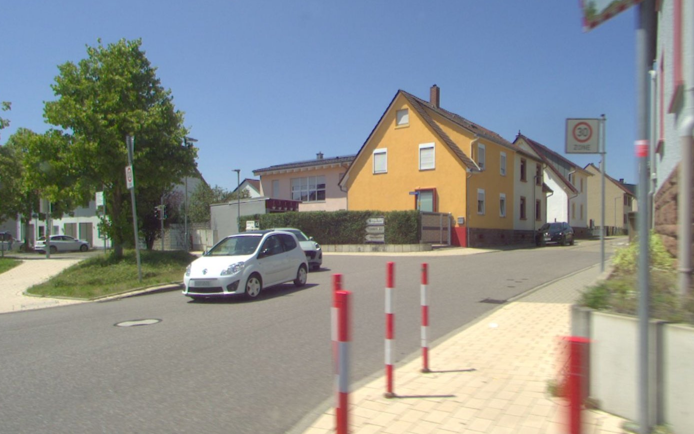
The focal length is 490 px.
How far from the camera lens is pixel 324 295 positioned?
435 inches

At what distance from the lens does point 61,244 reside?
130ft

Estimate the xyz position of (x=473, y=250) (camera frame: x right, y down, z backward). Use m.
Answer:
(7.18, 1.81, -27.73)

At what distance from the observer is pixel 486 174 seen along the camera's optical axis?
3154 centimetres

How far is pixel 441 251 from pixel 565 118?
17396 millimetres

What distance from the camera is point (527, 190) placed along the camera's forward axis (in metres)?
38.0

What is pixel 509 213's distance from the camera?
34919 millimetres

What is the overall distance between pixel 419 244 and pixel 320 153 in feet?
73.6

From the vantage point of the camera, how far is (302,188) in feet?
136

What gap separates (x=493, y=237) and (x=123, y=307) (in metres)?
26.2

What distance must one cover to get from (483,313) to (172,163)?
1337 centimetres

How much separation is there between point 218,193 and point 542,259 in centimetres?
3124

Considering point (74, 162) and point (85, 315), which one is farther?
point (74, 162)

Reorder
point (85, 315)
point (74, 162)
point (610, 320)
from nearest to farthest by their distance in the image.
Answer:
point (610, 320), point (85, 315), point (74, 162)

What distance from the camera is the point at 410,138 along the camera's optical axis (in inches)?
1241

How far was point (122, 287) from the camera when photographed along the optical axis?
13.1m

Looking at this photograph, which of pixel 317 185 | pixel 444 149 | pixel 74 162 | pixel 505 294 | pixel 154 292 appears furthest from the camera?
pixel 317 185

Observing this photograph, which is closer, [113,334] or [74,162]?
[113,334]

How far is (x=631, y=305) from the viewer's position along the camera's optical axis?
4.26m

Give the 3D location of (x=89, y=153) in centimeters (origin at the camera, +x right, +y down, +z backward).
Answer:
(-865, -206, -1664)

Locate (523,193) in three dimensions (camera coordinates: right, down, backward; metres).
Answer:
(13.41, -1.70, -37.31)

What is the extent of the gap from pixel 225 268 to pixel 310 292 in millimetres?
2157

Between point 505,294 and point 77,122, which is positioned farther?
point 77,122
